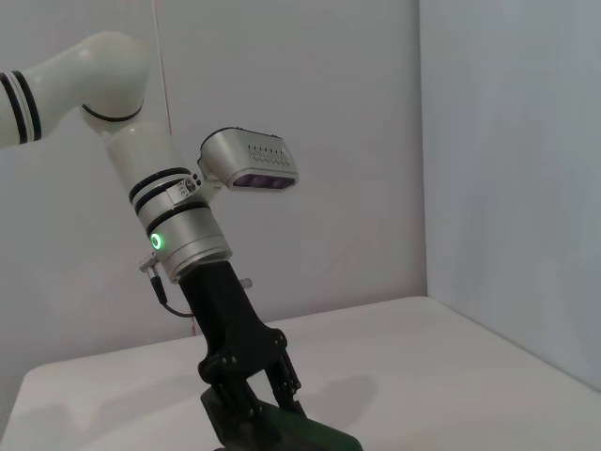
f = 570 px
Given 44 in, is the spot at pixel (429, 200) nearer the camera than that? Yes.
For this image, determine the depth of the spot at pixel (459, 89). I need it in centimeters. Approx. 75.5 cm.
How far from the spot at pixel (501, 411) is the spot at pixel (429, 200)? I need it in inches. Approx. 14.5 in.
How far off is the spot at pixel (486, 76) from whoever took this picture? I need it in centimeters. Approx. 69.8 cm.
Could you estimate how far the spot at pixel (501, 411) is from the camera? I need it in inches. Approx. 23.1 in.
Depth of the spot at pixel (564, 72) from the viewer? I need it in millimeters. Approx. 576 mm.
